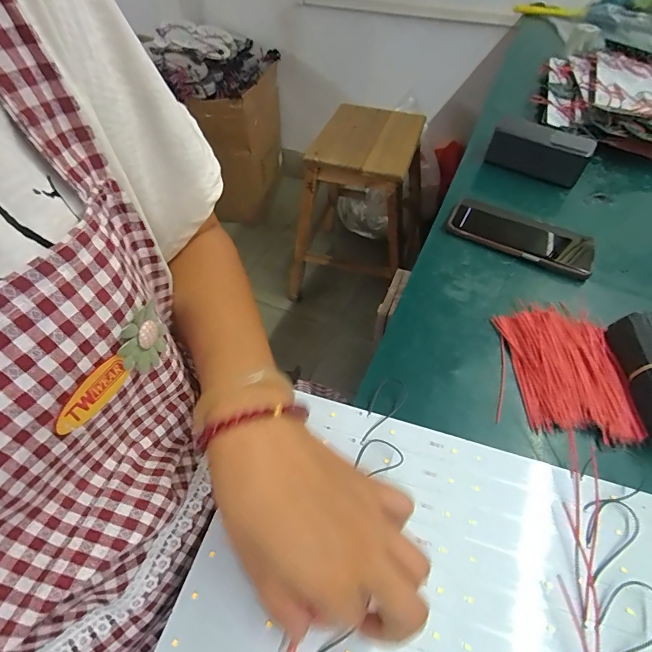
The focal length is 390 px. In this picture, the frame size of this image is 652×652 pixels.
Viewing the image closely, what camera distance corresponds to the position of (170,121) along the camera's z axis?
0.241m

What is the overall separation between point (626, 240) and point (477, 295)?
0.276 metres

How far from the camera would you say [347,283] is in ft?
4.344

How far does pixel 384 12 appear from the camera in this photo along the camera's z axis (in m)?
1.294

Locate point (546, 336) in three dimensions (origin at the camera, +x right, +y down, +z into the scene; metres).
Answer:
(0.206, 0.010, 0.364)

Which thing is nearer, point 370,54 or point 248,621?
point 248,621

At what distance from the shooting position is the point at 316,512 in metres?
0.192

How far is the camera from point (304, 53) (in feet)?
4.602

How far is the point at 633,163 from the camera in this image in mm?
582

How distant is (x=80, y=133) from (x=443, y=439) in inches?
11.75

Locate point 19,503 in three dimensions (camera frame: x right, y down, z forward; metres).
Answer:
(-0.137, 0.079, 0.174)

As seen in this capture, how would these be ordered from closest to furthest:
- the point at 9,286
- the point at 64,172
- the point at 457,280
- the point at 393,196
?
the point at 9,286, the point at 64,172, the point at 457,280, the point at 393,196

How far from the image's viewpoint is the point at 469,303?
397 millimetres

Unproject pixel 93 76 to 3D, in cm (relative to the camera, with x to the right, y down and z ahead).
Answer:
(-11.9, -12.8, 20.0)

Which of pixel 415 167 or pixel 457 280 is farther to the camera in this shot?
pixel 415 167

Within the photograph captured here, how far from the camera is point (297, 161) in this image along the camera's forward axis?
180.2 cm

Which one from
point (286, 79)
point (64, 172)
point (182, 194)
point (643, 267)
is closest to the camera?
point (64, 172)

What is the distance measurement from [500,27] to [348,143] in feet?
1.786

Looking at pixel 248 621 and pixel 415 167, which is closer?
pixel 248 621

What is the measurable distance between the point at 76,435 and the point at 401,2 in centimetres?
153.3

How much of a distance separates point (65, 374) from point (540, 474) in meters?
0.311

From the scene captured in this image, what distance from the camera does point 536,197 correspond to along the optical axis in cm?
54.8

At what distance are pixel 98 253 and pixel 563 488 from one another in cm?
33.2
